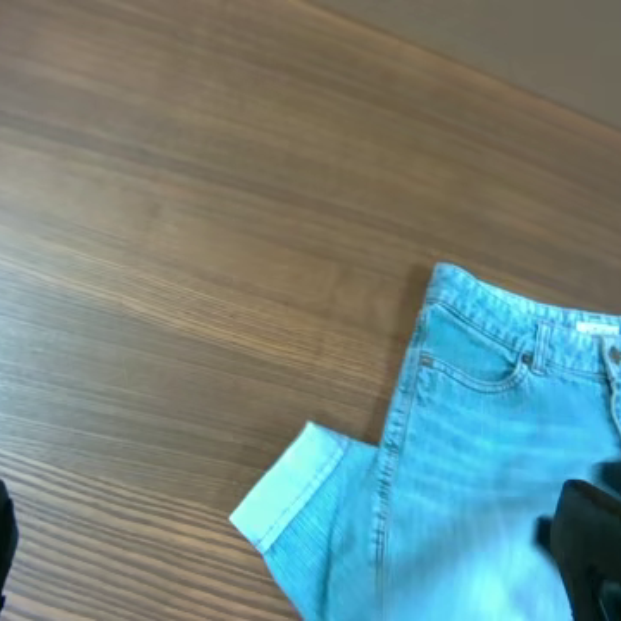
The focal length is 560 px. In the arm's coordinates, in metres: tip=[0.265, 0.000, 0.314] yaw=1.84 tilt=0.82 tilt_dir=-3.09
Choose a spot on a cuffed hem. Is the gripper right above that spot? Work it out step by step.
Cuffed hem: at (282, 492)
Spot straight below the gripper: (181, 508)
Error right in the picture ≈ 0.069 m
Error up in the picture ≈ 0.012 m
Picture right, in the arm's axes = (cos(yaw), sin(yaw)) = (cos(1.84), sin(1.84)) = (-0.266, 0.964)
Picture up, in the arm's axes = (-sin(yaw), cos(yaw)) = (-0.964, -0.266)
Move = error right × picture right + error up × picture up = 0.069 × (-0.266, 0.964) + 0.012 × (-0.964, -0.266) = (-0.030, 0.063) m
Goal = tip + move = (0.265, 0.000) + (-0.030, 0.063) = (0.235, 0.063) m
Distance to move = √((-0.030)² + 0.063²) = 0.070 m
Lined up (within 0.02 m)? 0.070 ≥ 0.02, so no
